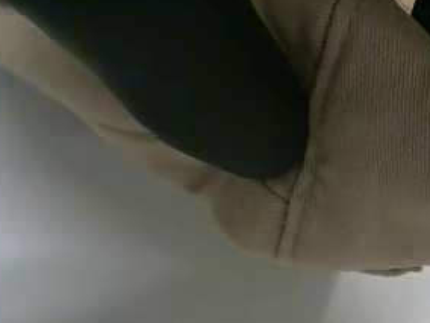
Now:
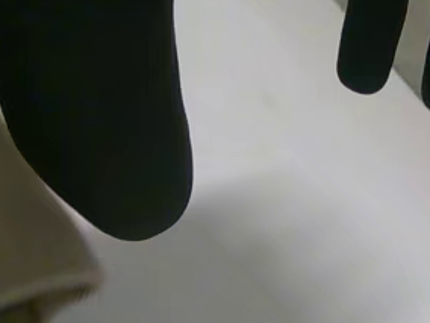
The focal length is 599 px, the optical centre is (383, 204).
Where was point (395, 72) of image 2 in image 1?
out of view
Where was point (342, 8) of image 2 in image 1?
out of view
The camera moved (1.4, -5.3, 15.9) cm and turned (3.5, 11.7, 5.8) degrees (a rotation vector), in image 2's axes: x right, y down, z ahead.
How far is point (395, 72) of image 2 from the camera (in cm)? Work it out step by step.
Match in image 1: out of view, so can't triangulate
Depth ~ 57.2 cm
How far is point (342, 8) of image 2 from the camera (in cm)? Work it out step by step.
Match in image 1: out of view, so can't triangulate
Depth ~ 59.1 cm
